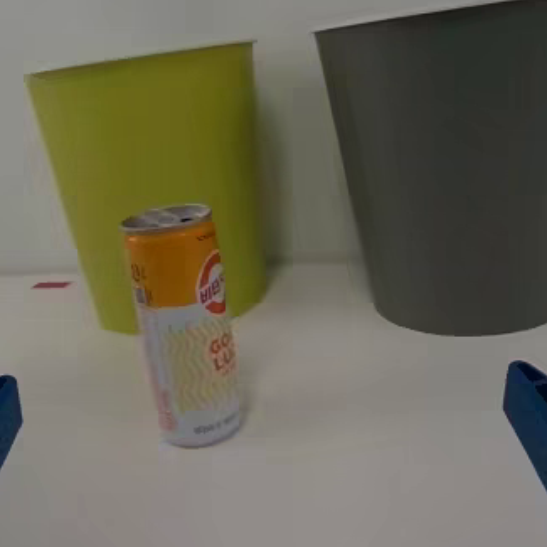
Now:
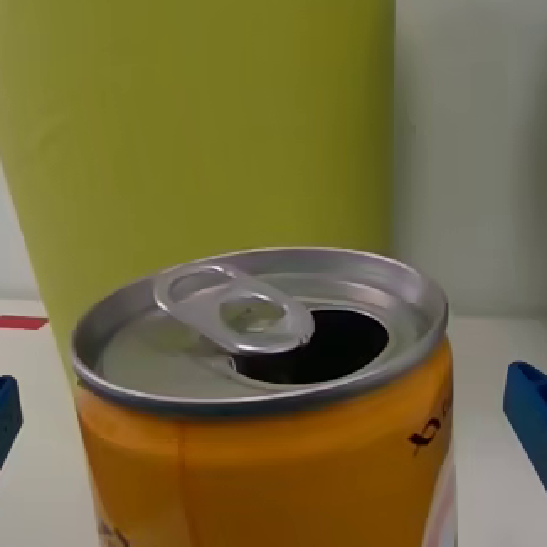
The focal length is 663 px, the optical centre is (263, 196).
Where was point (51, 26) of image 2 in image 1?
[89, 123]
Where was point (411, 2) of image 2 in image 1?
[276, 84]
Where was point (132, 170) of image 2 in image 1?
[126, 184]
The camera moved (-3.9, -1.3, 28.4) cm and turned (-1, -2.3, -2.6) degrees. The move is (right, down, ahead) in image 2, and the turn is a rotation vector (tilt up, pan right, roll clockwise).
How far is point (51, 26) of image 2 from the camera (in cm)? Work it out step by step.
Match in image 1: (89, 123)
Lens distortion: small
Without the rotation = (89, 123) rotated by (1, 2.3, 2.6) degrees = (121, 105)
Shift in y = 105 - 26 = 79 px
Pixels from centre = 105 - 196 = -91 px
Depth = (focal length * move down - pixels from centre * move ahead) / shift = (663 * (-1.3) - (-91) * 28.4) / 79 = (-861.9 - (-2584.4)) / 79 = 1722.5 / 79 = 21.8 cm
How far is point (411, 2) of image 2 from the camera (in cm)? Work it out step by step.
Match in image 1: (276, 84)
Lens distortion: small
Without the rotation = (276, 84) rotated by (1, 2.3, 2.6) degrees = (308, 73)
Shift in x = 308 - 411 = -103 px
Pixels from centre = 308 - 263 = 45 px
Depth = (focal length * move right - pixels from centre * move ahead) / shift = (663 * (-3.9) - 45 * 28.4) / (-103) = (-2585.7 - 1278) / (-103) = -3863.7 / (-103) = 37.5 cm
